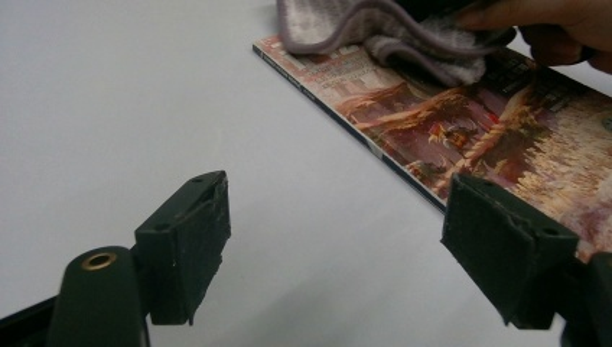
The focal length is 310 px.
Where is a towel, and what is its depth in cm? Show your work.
Pixel: (324, 25)
Opposite edges: (279, 13), (484, 56)
Apparent span = √((484 − 279)² + (56 − 13)²) = 209 px
Real span ≈ 15.9 cm
Depth = focal length × real span ÷ apparent span = 310 × 15.9 ÷ 209 = 23.6 cm
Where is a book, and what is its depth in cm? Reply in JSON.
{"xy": [516, 129], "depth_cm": 20.1}
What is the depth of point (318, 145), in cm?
18.5
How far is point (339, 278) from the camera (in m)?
0.134
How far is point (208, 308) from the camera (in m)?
0.121
